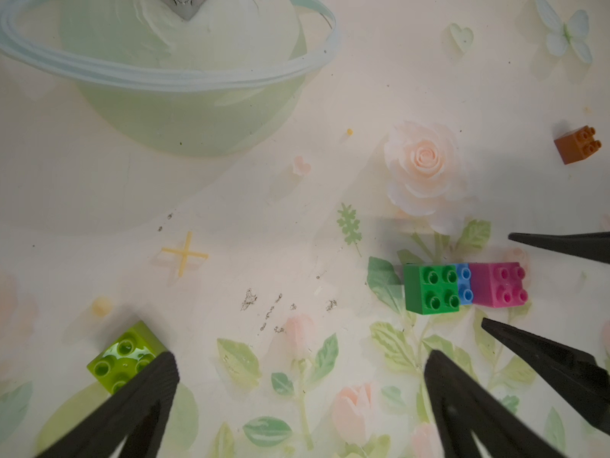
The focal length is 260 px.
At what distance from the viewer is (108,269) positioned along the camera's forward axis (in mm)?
186

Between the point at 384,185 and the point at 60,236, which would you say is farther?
the point at 384,185

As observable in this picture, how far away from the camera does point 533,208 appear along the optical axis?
0.992 feet

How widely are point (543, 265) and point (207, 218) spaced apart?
36.7 centimetres

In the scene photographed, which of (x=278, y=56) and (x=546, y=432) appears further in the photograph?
(x=546, y=432)

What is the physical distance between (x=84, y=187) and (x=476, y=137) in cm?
38.1

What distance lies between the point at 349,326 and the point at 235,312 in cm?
9.8

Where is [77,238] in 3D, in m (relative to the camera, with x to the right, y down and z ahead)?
(-0.164, 0.006, 0.184)

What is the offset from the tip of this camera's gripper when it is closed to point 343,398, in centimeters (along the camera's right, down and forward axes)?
(3.3, 8.6, 12.4)

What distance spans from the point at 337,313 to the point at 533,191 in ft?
0.920

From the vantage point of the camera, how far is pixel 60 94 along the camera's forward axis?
0.627 ft

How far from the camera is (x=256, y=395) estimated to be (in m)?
0.203

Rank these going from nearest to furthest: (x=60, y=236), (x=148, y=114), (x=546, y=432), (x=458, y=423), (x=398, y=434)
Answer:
(x=458, y=423) → (x=60, y=236) → (x=148, y=114) → (x=398, y=434) → (x=546, y=432)

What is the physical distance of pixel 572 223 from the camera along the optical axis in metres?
0.315

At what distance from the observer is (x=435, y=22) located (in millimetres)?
296

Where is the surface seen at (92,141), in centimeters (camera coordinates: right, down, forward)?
(-16.2, -6.3, 19.3)

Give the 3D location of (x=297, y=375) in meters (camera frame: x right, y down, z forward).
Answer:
(-0.006, 0.112, 0.213)

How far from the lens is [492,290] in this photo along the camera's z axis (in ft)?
0.686

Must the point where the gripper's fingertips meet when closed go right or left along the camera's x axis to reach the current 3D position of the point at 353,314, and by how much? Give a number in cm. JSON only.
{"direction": "right", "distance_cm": 4.4}

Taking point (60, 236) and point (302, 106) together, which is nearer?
point (60, 236)

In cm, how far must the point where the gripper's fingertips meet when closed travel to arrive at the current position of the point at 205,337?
13.0

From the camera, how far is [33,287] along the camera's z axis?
17.4 centimetres

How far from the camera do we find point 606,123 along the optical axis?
355 millimetres

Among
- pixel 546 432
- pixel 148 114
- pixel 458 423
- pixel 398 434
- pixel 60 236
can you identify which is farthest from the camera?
pixel 546 432

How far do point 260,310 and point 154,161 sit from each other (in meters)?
0.140

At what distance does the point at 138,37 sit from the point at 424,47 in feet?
0.948

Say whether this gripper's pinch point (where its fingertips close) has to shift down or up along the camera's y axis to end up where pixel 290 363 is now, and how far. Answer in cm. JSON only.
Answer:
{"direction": "down", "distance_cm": 5.4}
